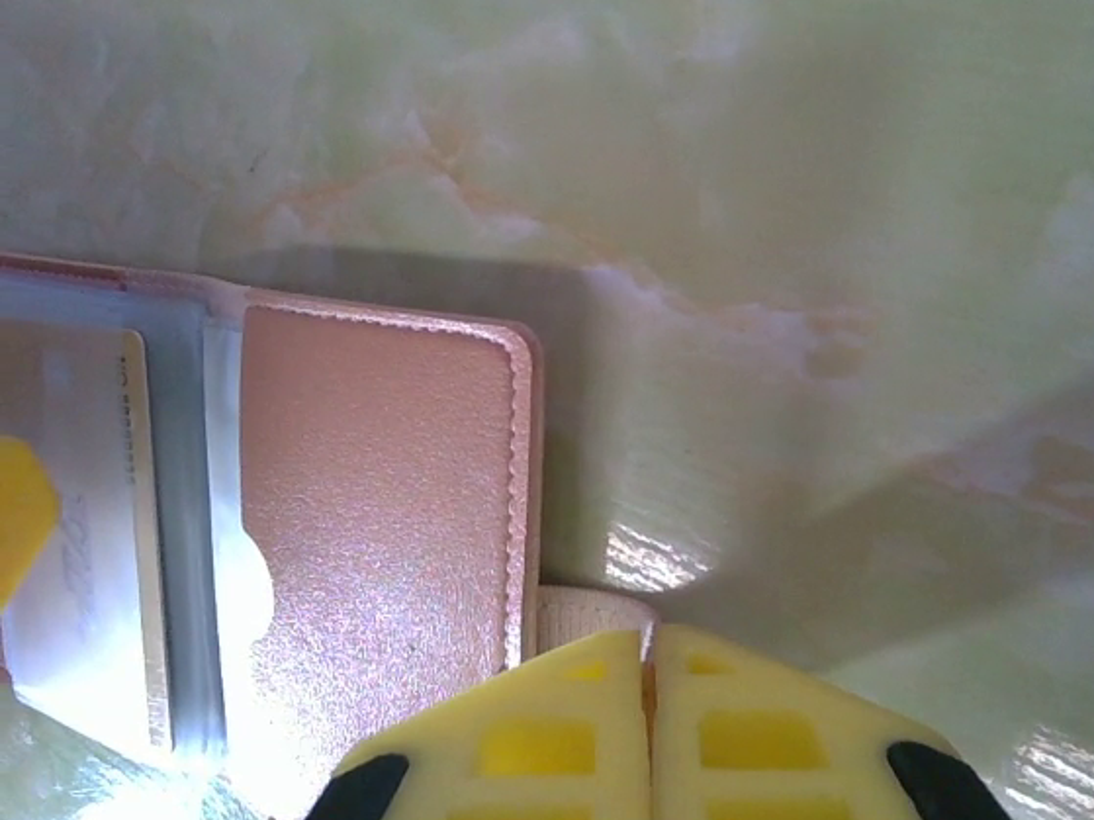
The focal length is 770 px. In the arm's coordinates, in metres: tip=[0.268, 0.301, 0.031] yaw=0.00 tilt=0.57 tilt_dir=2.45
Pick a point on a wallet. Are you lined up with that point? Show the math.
Wallet: pixel (327, 564)
Spot straight below the gripper: (701, 609)
Offset right in the picture ~ -0.057 m
Offset up in the picture ~ 0.005 m
Picture right, in the arm's axes = (cos(yaw), sin(yaw)) = (cos(0.00), sin(0.00)) = (1.000, 0.000)
Picture up, in the arm's axes = (-sin(yaw), cos(yaw)) = (0.000, 1.000)
Move = offset right * picture right + offset up * picture up = -0.057 * (1.000, 0.000) + 0.005 * (0.000, 1.000) = (-0.057, 0.005) m
Goal = tip + move = (0.268, 0.301) + (-0.057, 0.005) = (0.211, 0.306) m
Distance to move = sqrt((-0.057)**2 + 0.005**2) = 0.057 m
Lined up (within 0.02 m)? 0.057 >= 0.02, so no
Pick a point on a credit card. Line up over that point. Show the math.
Credit card: pixel (85, 619)
Spot straight below the gripper: (701, 609)
Offset right in the picture ~ -0.117 m
Offset up in the picture ~ -0.013 m
Picture right, in the arm's axes = (cos(yaw), sin(yaw)) = (cos(0.00), sin(0.00)) = (1.000, 0.000)
Picture up, in the arm's axes = (-sin(yaw), cos(yaw)) = (0.000, 1.000)
Move = offset right * picture right + offset up * picture up = -0.117 * (1.000, 0.000) + (-0.013) * (0.000, 1.000) = (-0.117, -0.013) m
Goal = tip + move = (0.268, 0.301) + (-0.117, -0.013) = (0.151, 0.288) m
Distance to move = sqrt((-0.117)**2 + (-0.013)**2) = 0.118 m
Lined up to begin with (within 0.02 m)? 0.118 >= 0.02, so no
